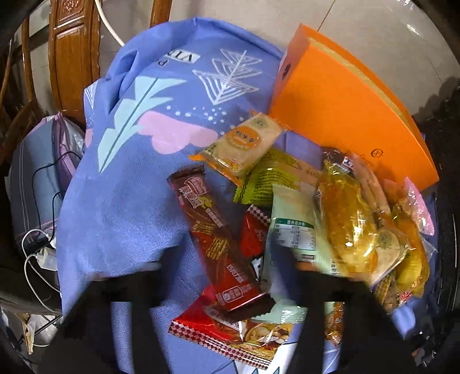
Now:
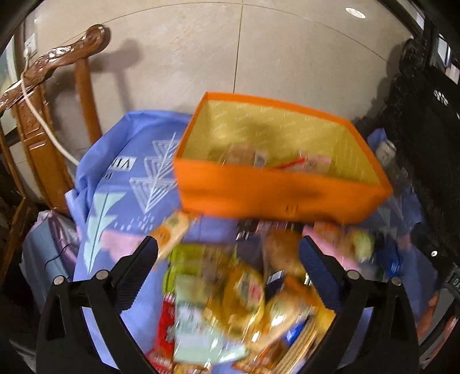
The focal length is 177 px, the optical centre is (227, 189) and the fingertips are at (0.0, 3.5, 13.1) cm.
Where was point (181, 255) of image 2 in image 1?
[271, 163]
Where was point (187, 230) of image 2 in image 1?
[277, 138]
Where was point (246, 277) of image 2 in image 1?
[363, 194]
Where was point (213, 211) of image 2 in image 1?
[302, 128]
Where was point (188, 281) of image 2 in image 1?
[288, 194]
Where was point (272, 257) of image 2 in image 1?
[372, 188]
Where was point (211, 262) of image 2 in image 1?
[306, 178]
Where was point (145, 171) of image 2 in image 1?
[214, 68]
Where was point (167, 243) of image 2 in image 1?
[256, 146]
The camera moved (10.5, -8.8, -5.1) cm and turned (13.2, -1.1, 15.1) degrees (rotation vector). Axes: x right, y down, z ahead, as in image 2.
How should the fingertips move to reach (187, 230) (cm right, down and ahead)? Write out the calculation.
In image 1: (277, 138)
Lens distortion: small
With the camera's turn undone = (277, 138) rotated by (-13.2, 1.1, -15.1) degrees = (269, 168)
Shift in x = 269 - 187 = 82 px
Pixels from centre = 269 - 227 = 42 px
Depth = (focal length * move right - pixels from centre * move ahead) / shift = (177 * 10.5 - 42 * (-5.1)) / 82 = (1858.5 - (-214.2)) / 82 = 2072.7 / 82 = 25.3 cm
Right of the camera ≈ -6.0 cm
Down from the camera ≈ 6.1 cm
From the fingertips = (right, down, depth) - fingertips = (-6.0, 6.1, 25.3) - (0.0, 3.5, 13.1) = (-6.0, 2.6, 12.2) cm
Between the fingers? no
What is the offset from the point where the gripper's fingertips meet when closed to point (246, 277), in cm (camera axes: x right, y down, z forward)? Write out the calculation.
In image 1: (363, 194)
Lens distortion: too large to triangulate
Estimated depth ≈ 16.6 cm
Right of the camera ≈ 2.0 cm
Down from the camera ≈ 9.1 cm
From the fingertips = (right, down, depth) - fingertips = (2.0, 9.1, 16.6) - (0.0, 3.5, 13.1) = (2.0, 5.6, 3.5) cm
Between the fingers? no
